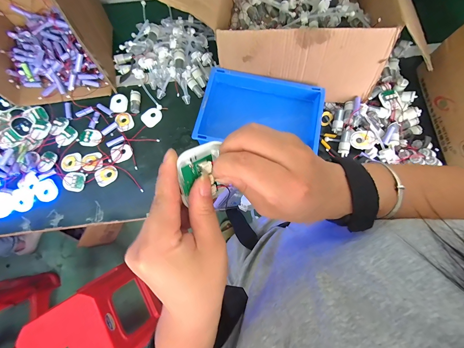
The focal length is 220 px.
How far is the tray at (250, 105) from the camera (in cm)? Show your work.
Edge pixels: (200, 105), (321, 121)
True size ≈ 34.3 cm
Size in pixels = √((321 - 200)² + (121 - 105)²) = 122 px
Distance from the camera = focal length · true size / size in pixels = 220 · 34.3 / 122 = 61.9 cm
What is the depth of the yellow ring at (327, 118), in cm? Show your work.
Edge pixels: (327, 110), (327, 125)
True size ≈ 4.4 cm
Size in pixels = 125 - 110 = 15 px
Distance from the camera = focal length · true size / size in pixels = 220 · 4.4 / 15 = 64.5 cm
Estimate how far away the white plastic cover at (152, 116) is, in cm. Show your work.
Edge pixels: (144, 124), (160, 110)
True size ≈ 6.3 cm
Size in pixels = √((160 - 144)² + (124 - 110)²) = 21 px
Distance from the camera = focal length · true size / size in pixels = 220 · 6.3 / 21 = 66.0 cm
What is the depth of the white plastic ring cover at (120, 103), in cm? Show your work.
Edge pixels: (118, 93), (118, 113)
True size ≈ 5.9 cm
Size in pixels = 113 - 93 = 20 px
Distance from the camera = focal length · true size / size in pixels = 220 · 5.9 / 20 = 64.9 cm
